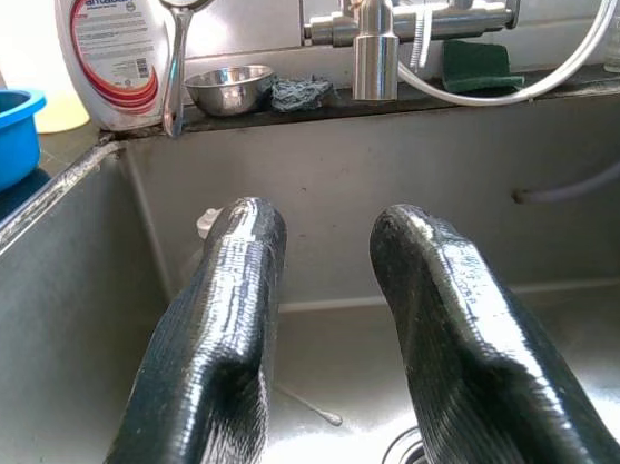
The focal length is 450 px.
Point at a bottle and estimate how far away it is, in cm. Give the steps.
Position in the image: (110, 27)
Endpoints: (61, 40), (162, 19)
Apparent size = sqrt((162 - 61)**2 + (40 - 19)**2) = 103 px
Actual size ~ 8.7 cm
Distance from the camera = focal length * actual size / apparent size = 450 * 8.7 / 103 = 38.0 cm
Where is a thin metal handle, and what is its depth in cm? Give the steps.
Position in the image: (171, 105)
Endpoints: (170, 136), (182, 9)
Apparent size = sqrt((182 - 170)**2 + (136 - 9)**2) = 128 px
Actual size ~ 11.5 cm
Distance from the camera = focal length * actual size / apparent size = 450 * 11.5 / 128 = 40.4 cm
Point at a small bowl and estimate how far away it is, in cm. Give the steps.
Position in the image: (226, 91)
Endpoints: (192, 99), (273, 83)
Apparent size = sqrt((273 - 192)**2 + (99 - 83)**2) = 83 px
Actual size ~ 7.7 cm
Distance from the camera = focal length * actual size / apparent size = 450 * 7.7 / 83 = 41.7 cm
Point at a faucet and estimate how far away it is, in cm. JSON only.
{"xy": [382, 23], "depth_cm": 22.4}
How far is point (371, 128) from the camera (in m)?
0.42
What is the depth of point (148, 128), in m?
0.42
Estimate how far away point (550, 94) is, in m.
0.41
